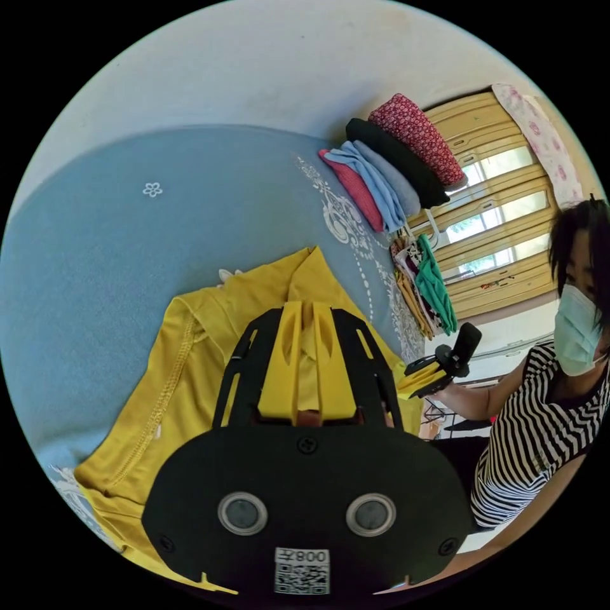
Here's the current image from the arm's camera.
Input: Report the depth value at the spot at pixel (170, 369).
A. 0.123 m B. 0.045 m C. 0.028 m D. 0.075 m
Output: A
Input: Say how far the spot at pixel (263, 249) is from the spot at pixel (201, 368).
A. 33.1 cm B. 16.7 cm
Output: B
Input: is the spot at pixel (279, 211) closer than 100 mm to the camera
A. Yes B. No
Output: B
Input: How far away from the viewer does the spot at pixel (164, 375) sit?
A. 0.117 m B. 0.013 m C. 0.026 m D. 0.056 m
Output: A
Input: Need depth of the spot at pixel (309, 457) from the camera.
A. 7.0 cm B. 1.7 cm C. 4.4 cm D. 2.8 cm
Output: C
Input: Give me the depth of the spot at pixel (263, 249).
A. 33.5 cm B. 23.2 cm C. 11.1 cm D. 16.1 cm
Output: B
